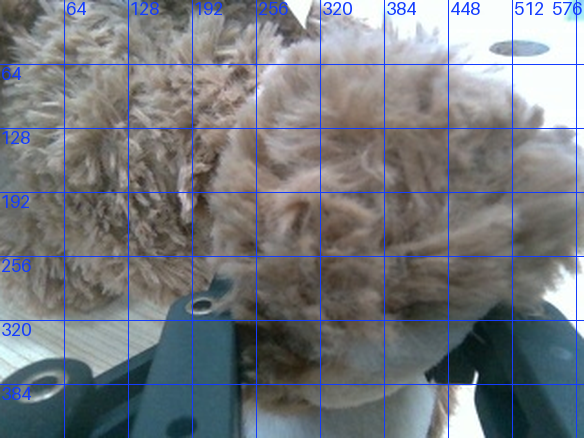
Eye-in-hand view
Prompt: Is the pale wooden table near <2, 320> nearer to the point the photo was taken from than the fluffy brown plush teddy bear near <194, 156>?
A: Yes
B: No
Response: B

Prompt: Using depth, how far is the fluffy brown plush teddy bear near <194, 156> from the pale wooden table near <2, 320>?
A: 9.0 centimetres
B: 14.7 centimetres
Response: B

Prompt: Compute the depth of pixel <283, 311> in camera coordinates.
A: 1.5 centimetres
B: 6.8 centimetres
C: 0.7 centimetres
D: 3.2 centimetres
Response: B

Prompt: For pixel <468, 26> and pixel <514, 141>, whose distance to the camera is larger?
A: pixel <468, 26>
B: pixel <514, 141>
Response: A

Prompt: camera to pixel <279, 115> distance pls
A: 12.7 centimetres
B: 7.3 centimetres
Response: B

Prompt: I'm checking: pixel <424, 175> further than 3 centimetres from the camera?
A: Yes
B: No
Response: A

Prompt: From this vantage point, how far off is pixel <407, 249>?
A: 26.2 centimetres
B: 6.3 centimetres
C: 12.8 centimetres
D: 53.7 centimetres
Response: B

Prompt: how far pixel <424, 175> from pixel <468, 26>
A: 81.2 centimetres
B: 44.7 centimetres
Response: B

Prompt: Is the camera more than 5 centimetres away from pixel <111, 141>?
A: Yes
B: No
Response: A

